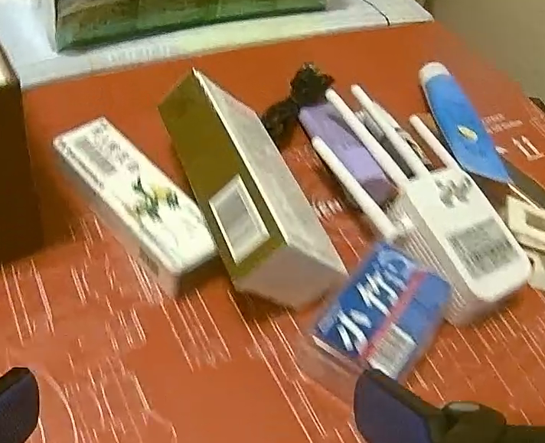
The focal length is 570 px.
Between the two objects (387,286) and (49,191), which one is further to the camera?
(49,191)

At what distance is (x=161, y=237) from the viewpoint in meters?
0.30

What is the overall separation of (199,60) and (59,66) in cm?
11.5

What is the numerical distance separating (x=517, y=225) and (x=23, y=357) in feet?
1.01

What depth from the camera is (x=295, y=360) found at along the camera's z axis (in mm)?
294

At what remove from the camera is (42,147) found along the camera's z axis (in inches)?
14.43

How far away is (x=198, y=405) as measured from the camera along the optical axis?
26.9 cm

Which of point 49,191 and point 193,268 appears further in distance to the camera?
point 49,191

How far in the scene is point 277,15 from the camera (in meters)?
0.52

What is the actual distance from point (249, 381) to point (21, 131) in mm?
167

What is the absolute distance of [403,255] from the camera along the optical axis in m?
0.31

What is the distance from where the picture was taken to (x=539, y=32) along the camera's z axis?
0.96 m

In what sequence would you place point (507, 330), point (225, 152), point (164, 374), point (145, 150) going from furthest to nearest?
point (145, 150)
point (507, 330)
point (225, 152)
point (164, 374)

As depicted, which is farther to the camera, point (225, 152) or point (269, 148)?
point (269, 148)

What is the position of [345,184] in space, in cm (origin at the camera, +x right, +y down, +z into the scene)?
(4.5, -2.3, 35.1)

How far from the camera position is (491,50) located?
42.50 inches

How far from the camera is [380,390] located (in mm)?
128

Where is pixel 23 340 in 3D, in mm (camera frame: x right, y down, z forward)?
(-128, 62, 272)

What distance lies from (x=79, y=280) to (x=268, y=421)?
129 millimetres

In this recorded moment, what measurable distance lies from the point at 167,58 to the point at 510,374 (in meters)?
0.35

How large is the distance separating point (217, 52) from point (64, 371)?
30.6 centimetres

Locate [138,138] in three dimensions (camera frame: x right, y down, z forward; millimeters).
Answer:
(-93, -58, 387)

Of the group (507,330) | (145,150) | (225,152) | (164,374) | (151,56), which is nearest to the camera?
(164,374)
